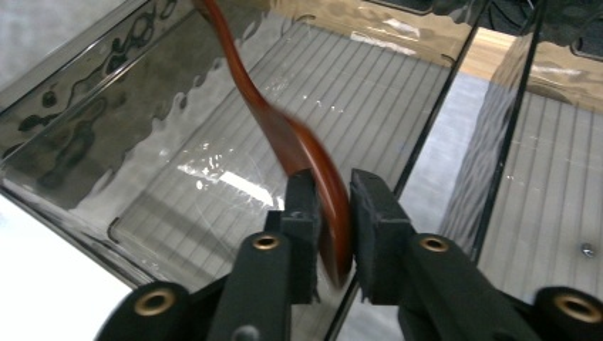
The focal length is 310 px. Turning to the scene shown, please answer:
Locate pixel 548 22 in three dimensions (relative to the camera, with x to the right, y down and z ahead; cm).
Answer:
(16.6, -10.0, 20.7)

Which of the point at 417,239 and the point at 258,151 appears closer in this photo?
the point at 417,239

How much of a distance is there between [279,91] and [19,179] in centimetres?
17.2

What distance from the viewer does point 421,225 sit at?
0.607 feet

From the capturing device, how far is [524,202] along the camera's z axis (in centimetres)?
18.9

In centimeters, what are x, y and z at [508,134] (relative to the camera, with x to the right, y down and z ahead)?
(8.6, -1.5, 12.8)

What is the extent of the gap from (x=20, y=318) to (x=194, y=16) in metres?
0.202

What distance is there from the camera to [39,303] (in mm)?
176

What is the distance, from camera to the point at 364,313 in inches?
6.41

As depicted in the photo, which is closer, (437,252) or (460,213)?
(437,252)

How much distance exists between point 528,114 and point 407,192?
115 millimetres

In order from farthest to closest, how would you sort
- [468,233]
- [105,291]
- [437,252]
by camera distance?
[105,291], [468,233], [437,252]

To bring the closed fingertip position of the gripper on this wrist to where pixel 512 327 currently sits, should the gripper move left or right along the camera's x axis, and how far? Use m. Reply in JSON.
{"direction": "right", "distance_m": 0.023}

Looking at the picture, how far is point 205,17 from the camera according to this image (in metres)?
0.197

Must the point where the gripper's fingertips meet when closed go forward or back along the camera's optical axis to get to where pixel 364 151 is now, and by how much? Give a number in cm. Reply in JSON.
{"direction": "forward", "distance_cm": 10.3}

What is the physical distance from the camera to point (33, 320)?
6.75 inches

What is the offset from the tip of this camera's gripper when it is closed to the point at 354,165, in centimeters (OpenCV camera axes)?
(2.8, -1.0, 9.8)

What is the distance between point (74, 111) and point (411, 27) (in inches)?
9.69

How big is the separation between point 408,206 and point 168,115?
173 millimetres

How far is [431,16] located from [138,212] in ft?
0.844

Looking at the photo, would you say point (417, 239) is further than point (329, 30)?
No

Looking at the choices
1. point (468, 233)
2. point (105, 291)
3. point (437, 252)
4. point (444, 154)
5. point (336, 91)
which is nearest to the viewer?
point (437, 252)

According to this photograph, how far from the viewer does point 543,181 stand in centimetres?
19.6

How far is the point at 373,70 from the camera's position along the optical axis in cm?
25.4

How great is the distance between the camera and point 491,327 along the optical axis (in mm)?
47

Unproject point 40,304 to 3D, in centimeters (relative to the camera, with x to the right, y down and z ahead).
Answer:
(-14.9, 7.7, 17.5)

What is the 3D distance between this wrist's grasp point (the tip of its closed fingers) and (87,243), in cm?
9.3
